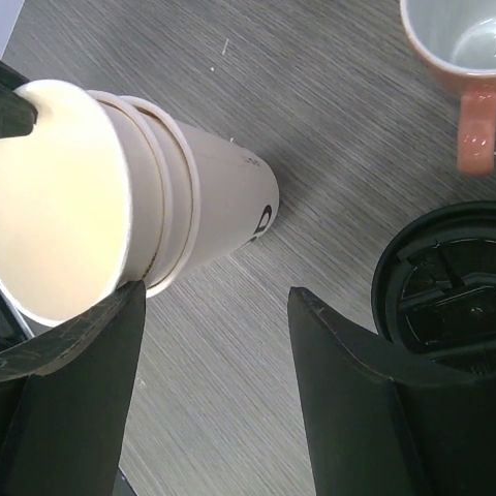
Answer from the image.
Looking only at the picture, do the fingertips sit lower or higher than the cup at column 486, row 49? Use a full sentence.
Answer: In the picture, the fingertips appear lower than the cup at column 486, row 49.
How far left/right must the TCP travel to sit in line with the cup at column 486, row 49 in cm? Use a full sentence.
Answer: Seen from the wrist camera, the cup at column 486, row 49 is offset from the fingertips by 13.8 centimetres right.
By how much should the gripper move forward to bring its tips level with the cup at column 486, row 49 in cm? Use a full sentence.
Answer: Depth-wise, along the approach, the cup at column 486, row 49 lies in front of the fingers by 13.0 centimetres.
